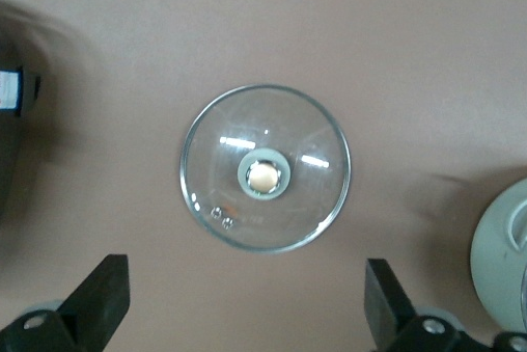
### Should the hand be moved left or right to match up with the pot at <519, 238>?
right

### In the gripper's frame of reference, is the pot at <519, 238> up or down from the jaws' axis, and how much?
down 9.5 cm

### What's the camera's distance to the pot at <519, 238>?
approx. 47.1 cm

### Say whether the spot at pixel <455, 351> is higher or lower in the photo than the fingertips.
lower

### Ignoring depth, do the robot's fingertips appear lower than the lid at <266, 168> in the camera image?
yes

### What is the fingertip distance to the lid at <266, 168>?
approx. 36.6 cm

